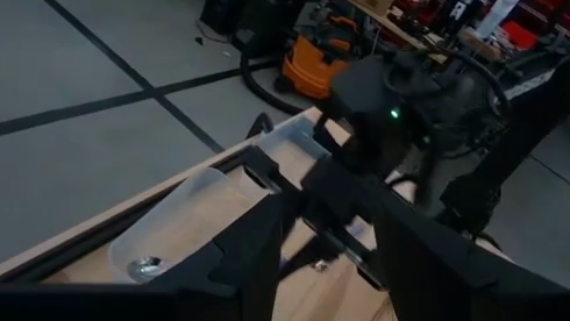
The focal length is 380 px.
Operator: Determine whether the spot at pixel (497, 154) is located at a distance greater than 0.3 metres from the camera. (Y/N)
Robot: Y
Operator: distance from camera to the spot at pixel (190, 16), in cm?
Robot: 306.6 centimetres
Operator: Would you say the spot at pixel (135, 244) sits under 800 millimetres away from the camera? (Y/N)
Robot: Y
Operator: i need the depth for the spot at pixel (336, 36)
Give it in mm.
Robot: 2563 millimetres
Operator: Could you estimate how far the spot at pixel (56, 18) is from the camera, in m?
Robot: 2.258 metres
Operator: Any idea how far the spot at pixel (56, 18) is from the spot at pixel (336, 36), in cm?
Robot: 174.6 centimetres
